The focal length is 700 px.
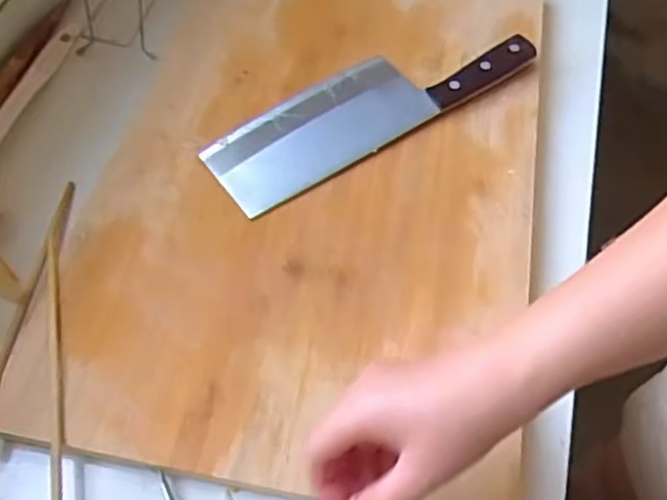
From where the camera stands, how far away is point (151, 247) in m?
0.547

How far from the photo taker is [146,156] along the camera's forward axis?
604 mm

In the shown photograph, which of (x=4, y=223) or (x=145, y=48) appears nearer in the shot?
(x=4, y=223)

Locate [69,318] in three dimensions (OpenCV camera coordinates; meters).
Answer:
(-0.195, 0.050, 0.516)

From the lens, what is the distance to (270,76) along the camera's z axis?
65.9 centimetres

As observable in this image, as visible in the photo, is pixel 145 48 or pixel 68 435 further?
pixel 145 48

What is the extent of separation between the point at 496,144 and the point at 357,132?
4.87 inches

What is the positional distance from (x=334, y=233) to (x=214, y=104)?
180 millimetres

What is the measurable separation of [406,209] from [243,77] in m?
0.210

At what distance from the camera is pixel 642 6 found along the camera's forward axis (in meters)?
1.732

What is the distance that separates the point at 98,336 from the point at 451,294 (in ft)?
0.870

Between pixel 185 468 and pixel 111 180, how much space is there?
0.817 feet

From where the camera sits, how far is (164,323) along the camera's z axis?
520 millimetres

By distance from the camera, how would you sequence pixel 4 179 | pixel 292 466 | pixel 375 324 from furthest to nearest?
pixel 4 179, pixel 375 324, pixel 292 466

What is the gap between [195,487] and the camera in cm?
47.8

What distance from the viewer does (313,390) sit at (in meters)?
0.494

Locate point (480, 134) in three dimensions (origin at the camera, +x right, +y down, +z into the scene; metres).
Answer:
(0.131, -0.103, 0.619)

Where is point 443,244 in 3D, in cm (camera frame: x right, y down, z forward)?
(8.9, -0.4, 56.3)

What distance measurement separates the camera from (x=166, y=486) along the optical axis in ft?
1.561

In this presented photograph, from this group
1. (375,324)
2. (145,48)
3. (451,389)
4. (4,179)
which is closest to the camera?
(451,389)

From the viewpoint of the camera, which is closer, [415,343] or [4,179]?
[415,343]

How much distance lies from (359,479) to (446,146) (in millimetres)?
311

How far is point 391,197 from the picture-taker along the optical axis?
581 mm
